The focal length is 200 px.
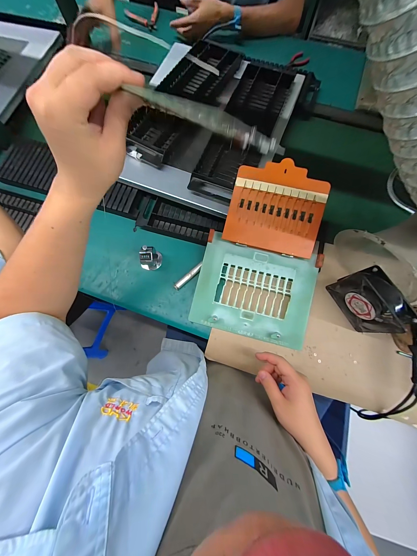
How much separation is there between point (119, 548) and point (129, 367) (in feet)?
3.769

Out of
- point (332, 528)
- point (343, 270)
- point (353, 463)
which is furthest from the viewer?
point (353, 463)

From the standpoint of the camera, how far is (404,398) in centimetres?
38.1

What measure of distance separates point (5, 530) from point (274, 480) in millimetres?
239

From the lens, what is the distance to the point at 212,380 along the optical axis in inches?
14.17

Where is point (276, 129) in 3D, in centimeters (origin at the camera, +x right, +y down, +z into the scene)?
(18.6, -40.7, 53.9)

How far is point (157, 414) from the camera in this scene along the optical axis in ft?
0.731

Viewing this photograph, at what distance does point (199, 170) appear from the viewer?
19.39 inches

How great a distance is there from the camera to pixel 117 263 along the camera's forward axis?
19.54 inches

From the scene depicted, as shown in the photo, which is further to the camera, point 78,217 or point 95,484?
point 78,217

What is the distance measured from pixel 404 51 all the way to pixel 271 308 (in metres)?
0.386

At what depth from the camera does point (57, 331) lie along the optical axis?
0.932ft

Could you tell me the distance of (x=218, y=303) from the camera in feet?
1.494

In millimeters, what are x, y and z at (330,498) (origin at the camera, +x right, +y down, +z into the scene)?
(147, 265, 240)

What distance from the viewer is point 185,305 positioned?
467 millimetres

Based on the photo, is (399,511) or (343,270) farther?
(399,511)

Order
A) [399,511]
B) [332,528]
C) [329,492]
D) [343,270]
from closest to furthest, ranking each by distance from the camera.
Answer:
[332,528]
[329,492]
[343,270]
[399,511]

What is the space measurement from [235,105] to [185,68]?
201 mm

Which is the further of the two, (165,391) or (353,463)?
(353,463)

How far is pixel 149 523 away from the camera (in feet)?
0.472

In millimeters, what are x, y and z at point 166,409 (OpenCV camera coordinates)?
(-50, 153, 231)

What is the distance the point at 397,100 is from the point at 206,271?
363 mm

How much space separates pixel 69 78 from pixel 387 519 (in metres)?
1.628
